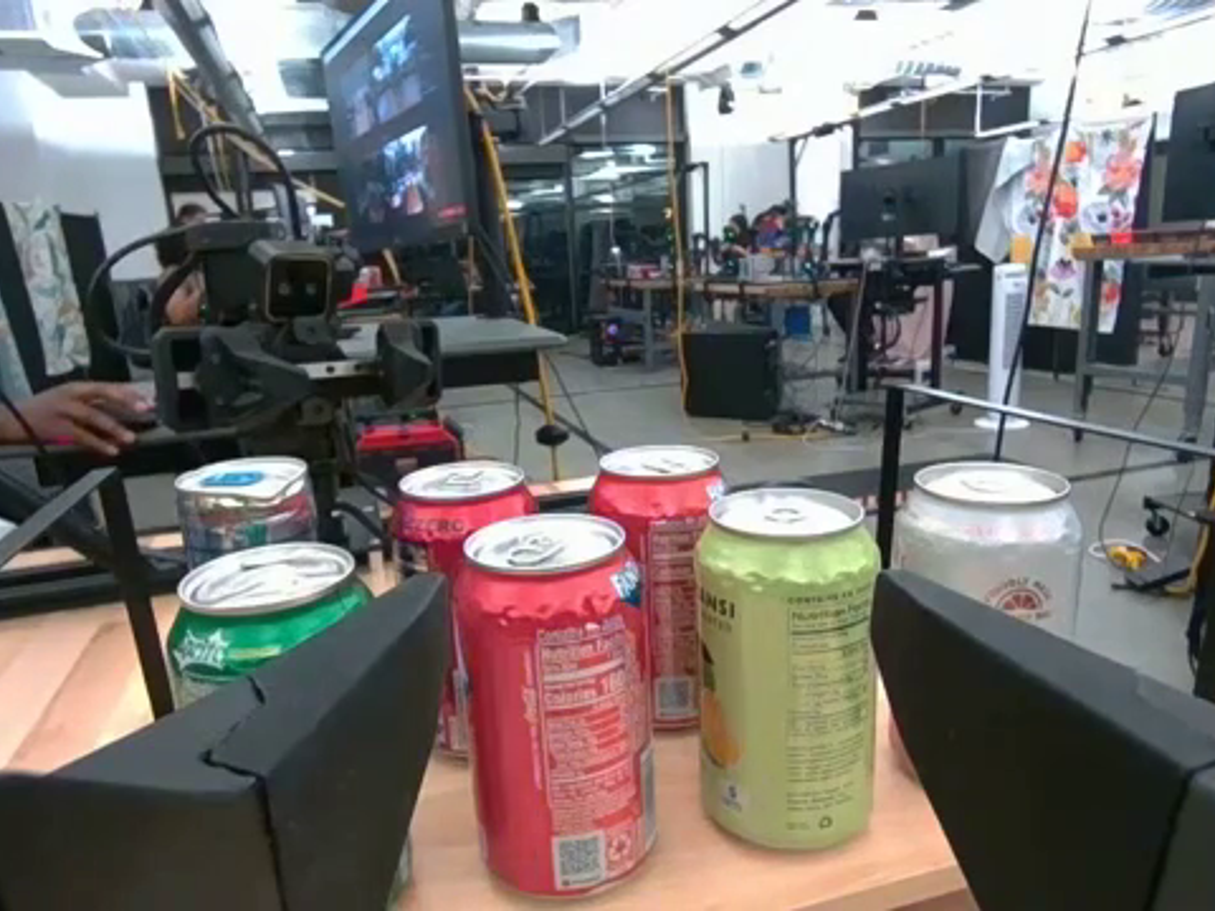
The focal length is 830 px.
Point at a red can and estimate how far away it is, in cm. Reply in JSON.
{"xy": [545, 697], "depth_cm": 25.7}
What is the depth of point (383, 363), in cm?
54.0
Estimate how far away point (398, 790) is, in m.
0.087
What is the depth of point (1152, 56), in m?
4.686
